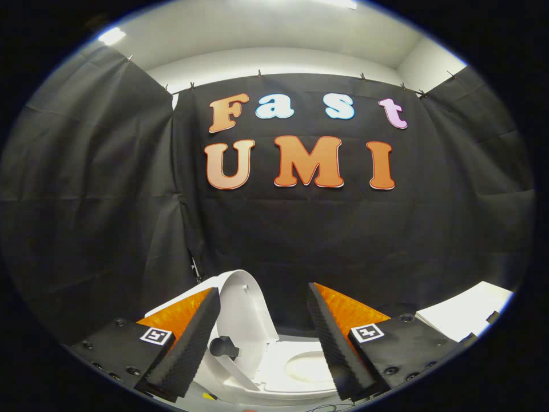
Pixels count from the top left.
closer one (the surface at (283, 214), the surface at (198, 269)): surface at (283, 214)
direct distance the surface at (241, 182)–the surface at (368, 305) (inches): 53.7
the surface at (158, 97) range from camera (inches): 42.2
